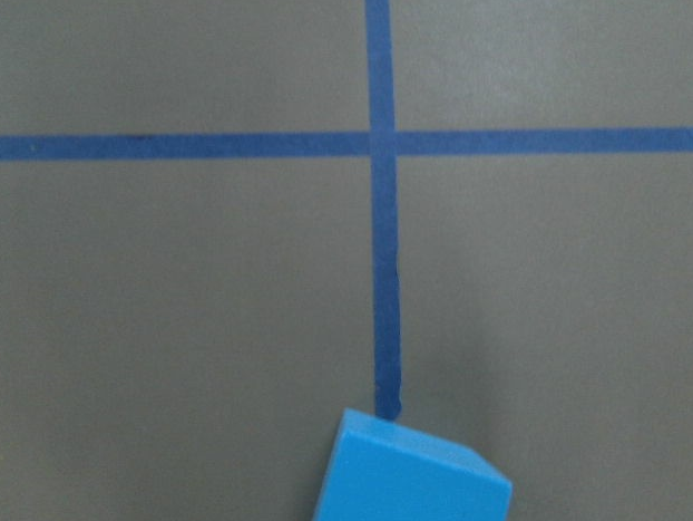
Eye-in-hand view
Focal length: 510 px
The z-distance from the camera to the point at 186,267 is 7.6in.
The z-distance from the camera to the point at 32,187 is 7.8in.
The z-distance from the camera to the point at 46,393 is 7.4in.
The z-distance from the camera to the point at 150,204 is 7.8in.
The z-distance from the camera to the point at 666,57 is 8.1in.
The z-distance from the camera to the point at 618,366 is 7.4in.
